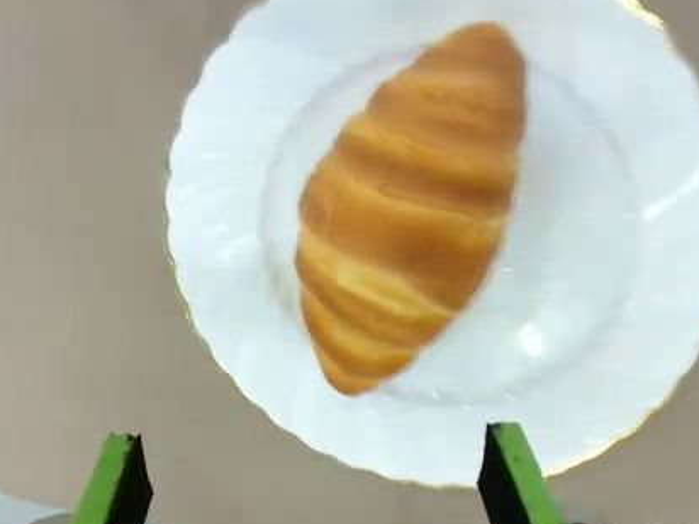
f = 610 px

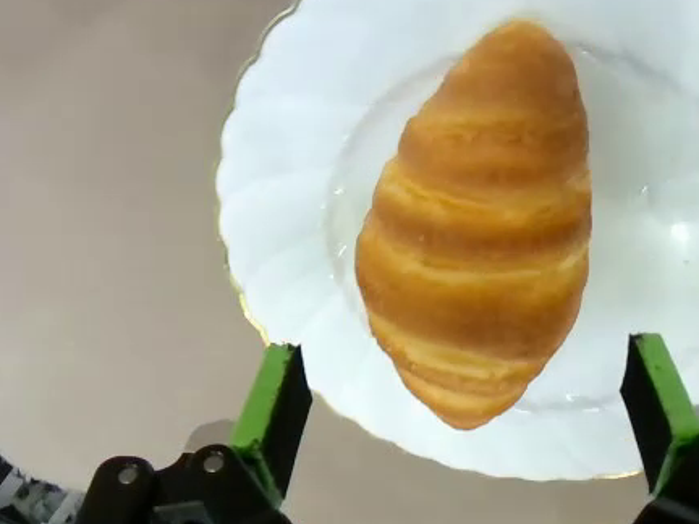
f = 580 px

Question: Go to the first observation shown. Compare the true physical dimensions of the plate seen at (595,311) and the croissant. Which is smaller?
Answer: the croissant

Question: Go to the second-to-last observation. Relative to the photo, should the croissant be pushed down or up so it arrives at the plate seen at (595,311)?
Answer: down

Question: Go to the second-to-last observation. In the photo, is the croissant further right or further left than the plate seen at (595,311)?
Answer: left

